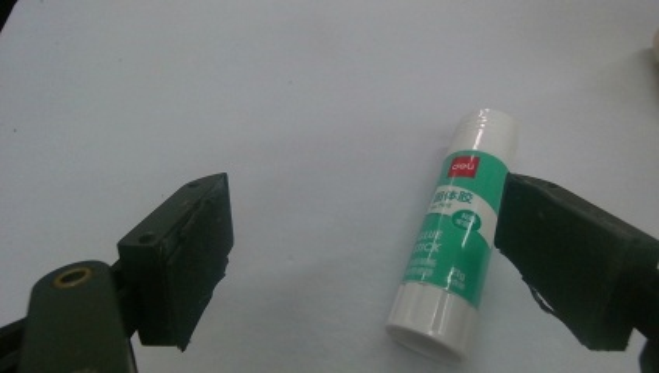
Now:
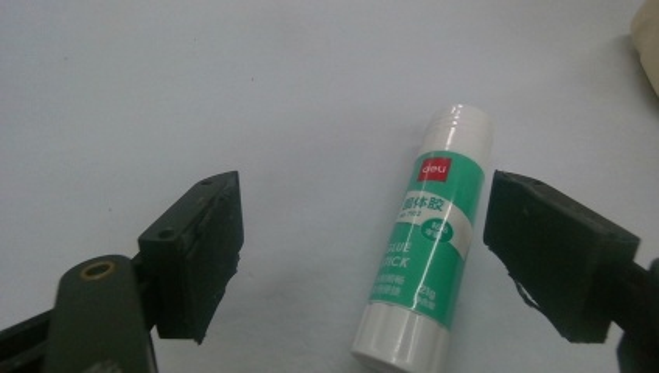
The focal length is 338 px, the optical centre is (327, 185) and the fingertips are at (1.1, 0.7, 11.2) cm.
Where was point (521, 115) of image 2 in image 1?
[544, 122]
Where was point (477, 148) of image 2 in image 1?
[504, 148]
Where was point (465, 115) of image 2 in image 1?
[492, 119]
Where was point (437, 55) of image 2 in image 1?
[463, 64]
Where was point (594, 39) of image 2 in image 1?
[616, 53]
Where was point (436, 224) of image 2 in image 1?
[465, 215]
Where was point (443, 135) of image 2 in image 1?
[472, 137]
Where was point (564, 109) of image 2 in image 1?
[586, 117]
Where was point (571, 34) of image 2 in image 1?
[593, 48]
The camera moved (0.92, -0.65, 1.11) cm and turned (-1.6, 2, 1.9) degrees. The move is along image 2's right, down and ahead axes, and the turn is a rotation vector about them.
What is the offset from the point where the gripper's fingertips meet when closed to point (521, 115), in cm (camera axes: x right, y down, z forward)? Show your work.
Match in image 1: (544, 122)
Lens distortion: small
Without the rotation = (544, 122) rotated by (1.6, -2, -1.9) degrees = (527, 107)
Disparity in y = 107 - 115 = -8 px, too small to triangulate
Depth ≈ 16.0 cm
Right of the camera = (x - centre x) · depth / focal length = (521 - 327) · 16.0 / 338 = 9.2 cm
Down from the camera = (y - centre y) · depth / focal length = (115 - 185) · 16.0 / 338 = -3.3 cm
From the fingertips = (right, down, depth) - fingertips = (9.2, -3.3, 16.0) - (1.1, 0.7, 11.2) = (8.1, -4.0, 4.8) cm
Between the fingers? no
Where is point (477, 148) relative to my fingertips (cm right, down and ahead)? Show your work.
Match in image 1: (504, 148)
Lens distortion: small
Without the rotation = (504, 148) rotated by (1.6, -2, -1.9) degrees = (488, 134)
Disparity in y = 134 - 148 = -14 px
Pixels from centre = 134 - 185 = -51 px
Depth = (focal length · move down - pixels from centre · move ahead) / disparity = (338 · (-0.65) - (-51) · 1.11) / (-14) = (-219.7 - (-56.61)) / (-14) = -163.09 / (-14) = 11.6 cm
Right of the camera = (x - centre x) · depth / focal length = (477 - 327) · 11.6 / 338 = 5.1 cm
Down from the camera = (y - centre y) · depth / focal length = (148 - 185) · 11.6 / 338 = -1.3 cm
From the fingertips = (right, down, depth) - fingertips = (5.1, -1.3, 11.6) - (1.1, 0.7, 11.2) = (4.0, -2.0, 0.4) cm
Between the fingers? maybe
